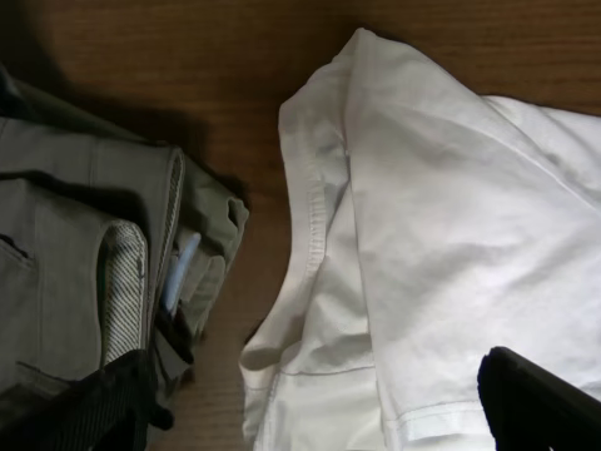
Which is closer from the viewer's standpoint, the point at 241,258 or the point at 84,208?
the point at 84,208

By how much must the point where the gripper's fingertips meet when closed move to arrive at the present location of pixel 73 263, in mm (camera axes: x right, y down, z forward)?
(-107, -16, 94)

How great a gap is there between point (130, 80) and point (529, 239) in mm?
278

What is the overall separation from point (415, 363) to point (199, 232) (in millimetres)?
157

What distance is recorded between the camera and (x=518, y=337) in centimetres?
24.2

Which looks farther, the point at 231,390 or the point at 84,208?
the point at 231,390

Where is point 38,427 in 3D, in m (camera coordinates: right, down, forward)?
(-0.039, 0.030, 0.061)

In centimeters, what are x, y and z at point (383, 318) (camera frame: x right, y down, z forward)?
(5.2, 5.8, 24.9)

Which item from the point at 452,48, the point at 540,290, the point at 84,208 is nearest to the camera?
the point at 84,208

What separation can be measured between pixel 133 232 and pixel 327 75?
0.508 ft

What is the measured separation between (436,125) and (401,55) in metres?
0.049

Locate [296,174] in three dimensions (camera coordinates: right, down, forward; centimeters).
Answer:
(-0.2, -3.2, 26.1)

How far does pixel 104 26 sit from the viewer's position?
0.280 meters

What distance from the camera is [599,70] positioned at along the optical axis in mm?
257

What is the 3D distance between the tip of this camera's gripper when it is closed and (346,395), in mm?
177

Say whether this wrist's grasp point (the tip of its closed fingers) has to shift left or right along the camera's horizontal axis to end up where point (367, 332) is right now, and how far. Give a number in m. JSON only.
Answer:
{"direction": "right", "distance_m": 0.039}

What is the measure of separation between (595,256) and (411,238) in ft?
0.383

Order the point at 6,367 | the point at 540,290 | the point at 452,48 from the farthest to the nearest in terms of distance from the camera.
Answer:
the point at 452,48 > the point at 540,290 > the point at 6,367

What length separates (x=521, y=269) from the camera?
0.243m

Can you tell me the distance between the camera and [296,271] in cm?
26.0

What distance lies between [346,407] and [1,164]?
0.760ft

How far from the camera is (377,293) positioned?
248 millimetres

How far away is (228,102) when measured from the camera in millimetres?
271

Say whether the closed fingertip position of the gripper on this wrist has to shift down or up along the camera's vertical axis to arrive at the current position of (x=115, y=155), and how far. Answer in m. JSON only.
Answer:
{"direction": "up", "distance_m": 0.069}

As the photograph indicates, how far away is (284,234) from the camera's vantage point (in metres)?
0.263

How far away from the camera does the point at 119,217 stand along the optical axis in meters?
0.213
